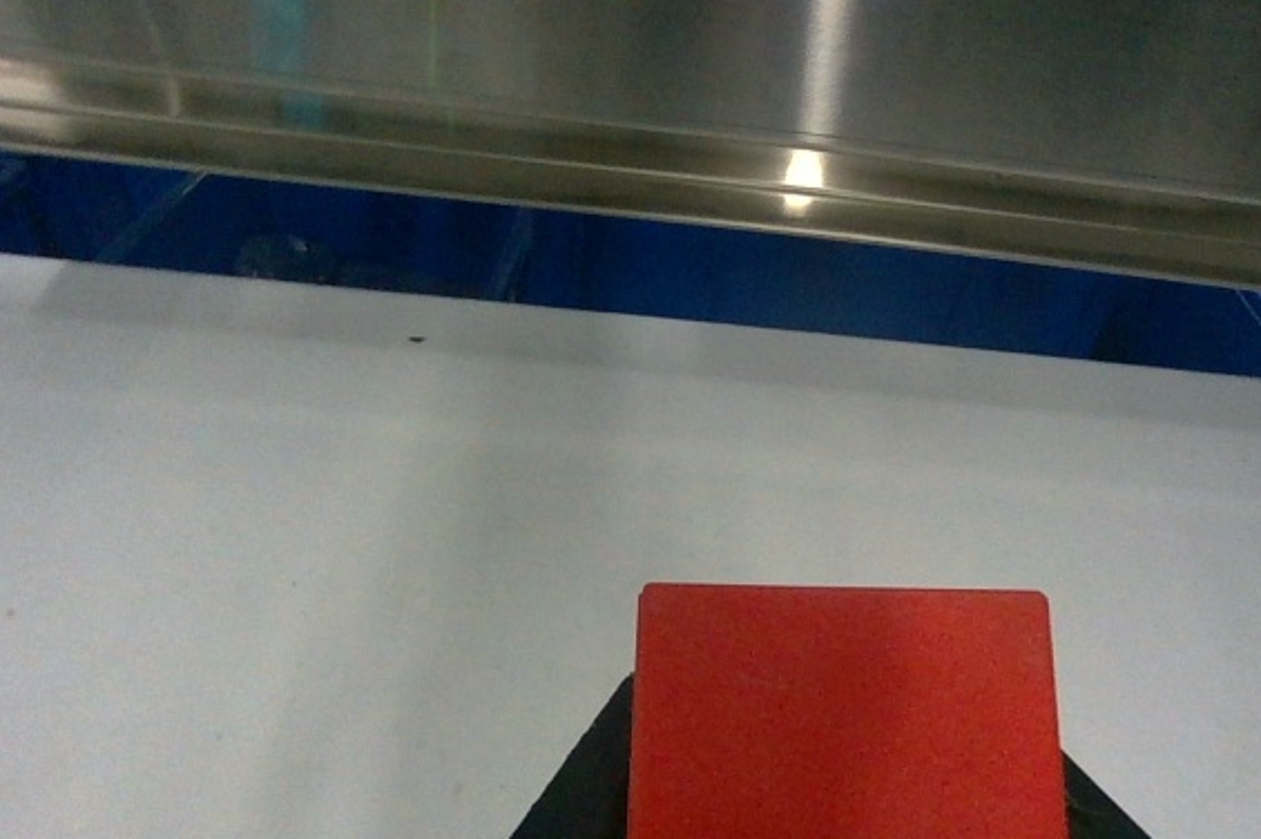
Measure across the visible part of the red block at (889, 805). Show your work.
Physical span: about 3.7 cm
Opposite edges: (628, 805), (1065, 805)
Span in pixels = 1065 - 628 = 437 px
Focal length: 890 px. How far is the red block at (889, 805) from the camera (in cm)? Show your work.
Distance = focal length * physical span / span in pixels = 890 * 3.7 / 437 = 7.5 cm
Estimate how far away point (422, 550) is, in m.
0.32
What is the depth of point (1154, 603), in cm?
35.0
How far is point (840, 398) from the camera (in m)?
0.40
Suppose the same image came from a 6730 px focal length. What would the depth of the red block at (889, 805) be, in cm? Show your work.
Distance = focal length * physical span / span in pixels = 6730 * 3.7 / 437 = 57.0 cm
